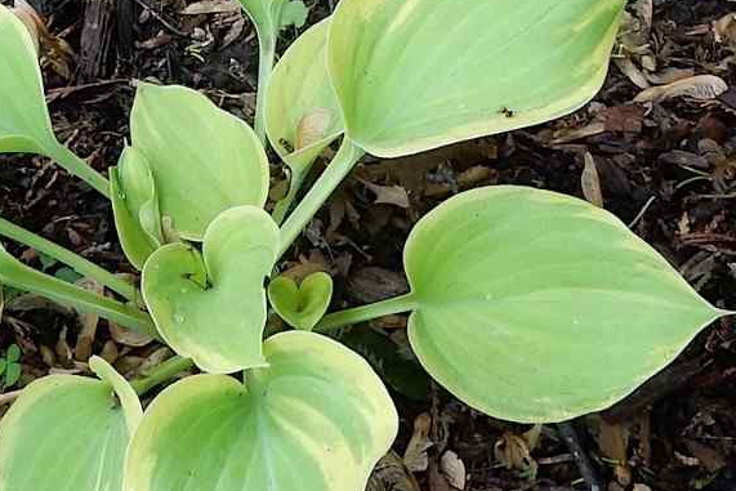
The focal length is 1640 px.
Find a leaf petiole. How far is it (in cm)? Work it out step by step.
Position in the image: (74, 295)
Opposite edges: (0, 268), (155, 327)
Size in pixels = sqrt((155 - 0)**2 + (327 - 268)**2) = 166 px
Actual size ~ 6.5 cm
Distance from the camera = focal length * actual size / size in pixels = 1640 * 6.5 / 166 = 64.2 cm
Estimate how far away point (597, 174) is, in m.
0.727
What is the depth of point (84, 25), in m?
0.791
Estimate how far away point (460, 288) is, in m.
0.610
